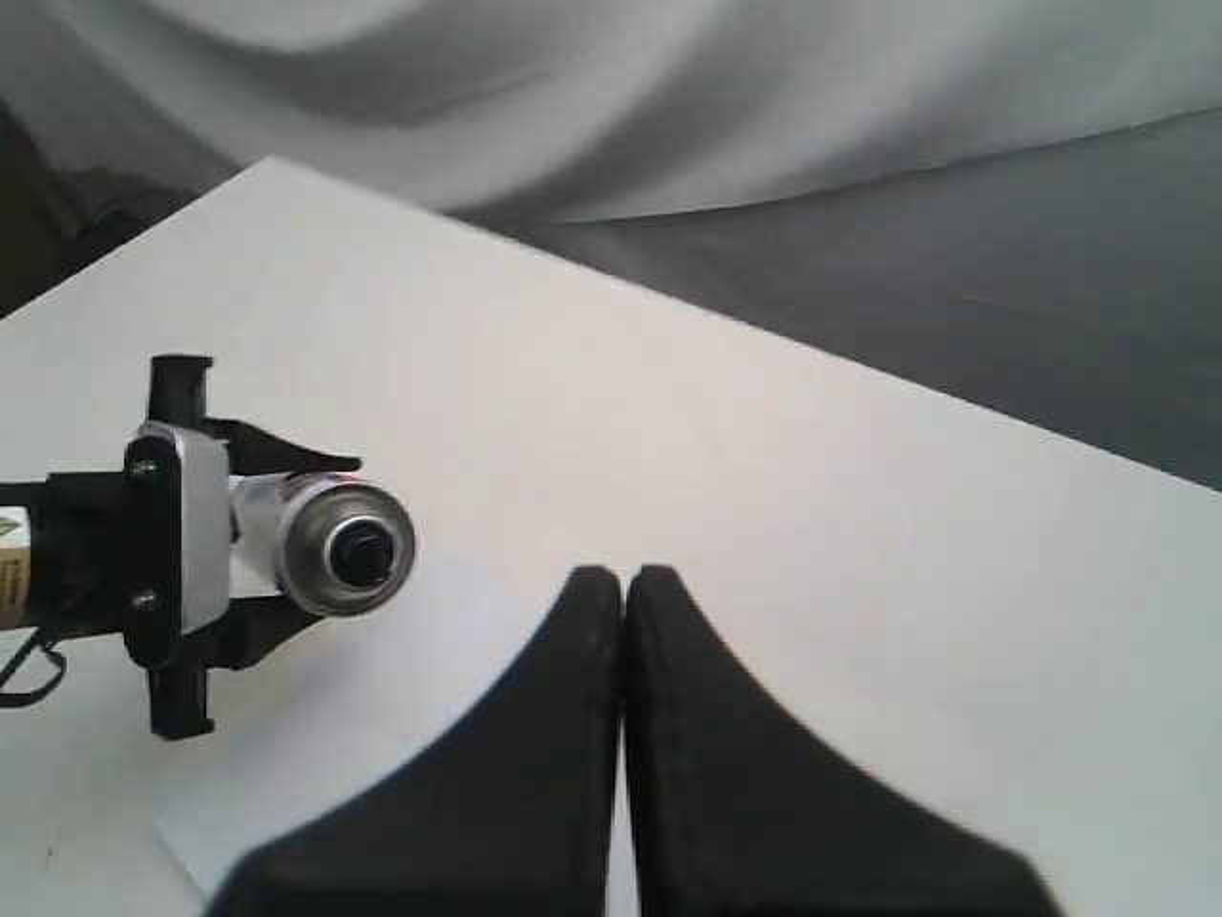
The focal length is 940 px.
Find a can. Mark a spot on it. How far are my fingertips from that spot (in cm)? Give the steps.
Where the fingertips would meet: at (621, 685), depth: about 12.0 cm
Can: at (329, 535), depth: about 39.6 cm
Ahead = object depth - fingertip depth = 39.6 - 12.0 = 27.6 cm
Right of the fingertips: about -11.9 cm
Down from the fingertips: about 1.5 cm
Straight-line distance = sqrt(ahead^2 + right^2 + down^2) = sqrt(27.6^2 + (-11.9)^2 + 1.5^2) = 30.1 cm
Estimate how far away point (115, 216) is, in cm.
257.8
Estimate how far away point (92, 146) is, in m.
2.093
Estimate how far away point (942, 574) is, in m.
0.545
